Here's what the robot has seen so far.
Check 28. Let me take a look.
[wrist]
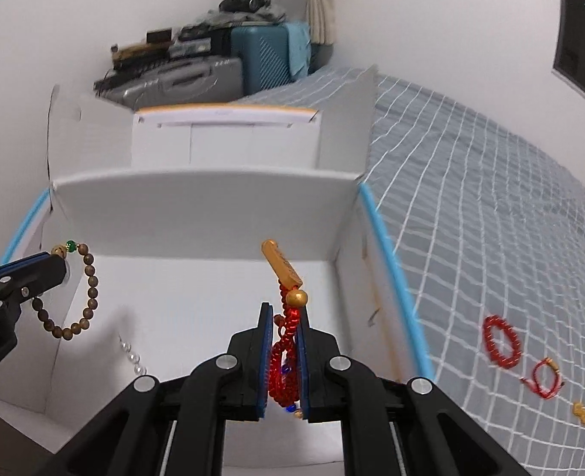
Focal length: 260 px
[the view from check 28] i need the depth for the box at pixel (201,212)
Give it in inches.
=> Roughly 9.8 inches.
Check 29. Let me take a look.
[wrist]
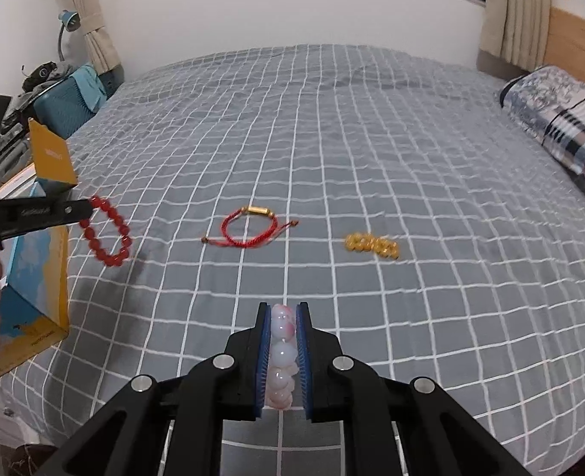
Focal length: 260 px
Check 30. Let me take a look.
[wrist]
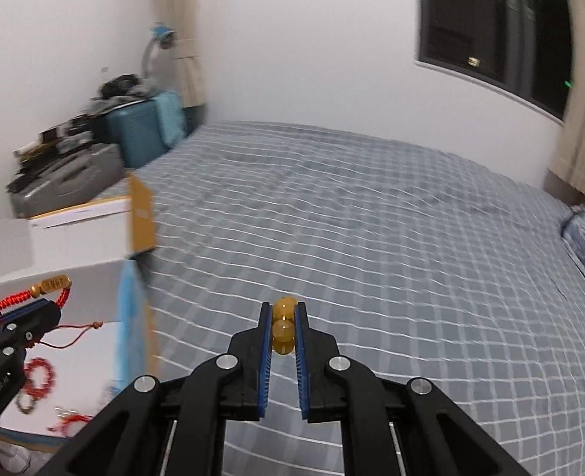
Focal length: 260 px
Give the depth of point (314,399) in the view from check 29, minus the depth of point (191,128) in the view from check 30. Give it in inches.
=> -43.6 inches.
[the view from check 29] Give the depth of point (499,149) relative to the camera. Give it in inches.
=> Roughly 18.3 inches.
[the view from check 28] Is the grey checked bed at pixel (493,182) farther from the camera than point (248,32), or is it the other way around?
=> Point (248,32).
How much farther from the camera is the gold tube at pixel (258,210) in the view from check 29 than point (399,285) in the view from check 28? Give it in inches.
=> 6.5 inches.
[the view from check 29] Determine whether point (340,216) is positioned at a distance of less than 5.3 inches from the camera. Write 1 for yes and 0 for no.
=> 0
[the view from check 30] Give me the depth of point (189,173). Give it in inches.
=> Roughly 32.2 inches.
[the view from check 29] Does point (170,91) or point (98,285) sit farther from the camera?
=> Point (170,91).
